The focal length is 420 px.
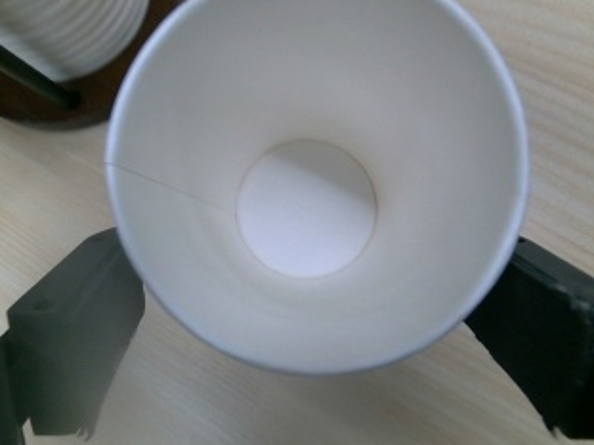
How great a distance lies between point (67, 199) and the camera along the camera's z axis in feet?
0.54

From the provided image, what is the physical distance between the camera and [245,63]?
4.24 inches

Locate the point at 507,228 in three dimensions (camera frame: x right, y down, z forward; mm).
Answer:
(34, 1, 70)

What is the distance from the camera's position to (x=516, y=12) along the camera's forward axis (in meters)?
0.17

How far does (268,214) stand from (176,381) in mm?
75

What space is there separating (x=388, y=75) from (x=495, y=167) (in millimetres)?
41

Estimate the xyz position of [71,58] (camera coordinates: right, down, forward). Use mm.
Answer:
(-82, -60, 144)

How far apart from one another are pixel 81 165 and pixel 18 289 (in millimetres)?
58

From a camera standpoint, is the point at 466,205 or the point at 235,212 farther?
the point at 235,212

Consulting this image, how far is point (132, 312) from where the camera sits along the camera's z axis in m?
0.09

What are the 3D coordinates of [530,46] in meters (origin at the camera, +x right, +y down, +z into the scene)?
(0.090, -0.068, 0.168)

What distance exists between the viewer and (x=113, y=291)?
7.7cm

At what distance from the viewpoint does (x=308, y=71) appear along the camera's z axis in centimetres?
11.9

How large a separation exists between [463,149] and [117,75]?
0.14 meters

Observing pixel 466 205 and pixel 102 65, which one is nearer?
pixel 466 205

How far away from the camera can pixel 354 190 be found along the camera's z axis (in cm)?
16.2

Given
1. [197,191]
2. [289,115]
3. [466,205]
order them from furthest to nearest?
1. [289,115]
2. [197,191]
3. [466,205]

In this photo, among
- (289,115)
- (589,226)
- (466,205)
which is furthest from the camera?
(589,226)

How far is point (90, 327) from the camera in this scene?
0.07 metres

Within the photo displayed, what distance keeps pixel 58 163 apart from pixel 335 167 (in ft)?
0.38

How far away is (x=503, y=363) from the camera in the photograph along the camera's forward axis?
0.09 metres

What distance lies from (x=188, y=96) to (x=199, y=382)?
11.1 cm
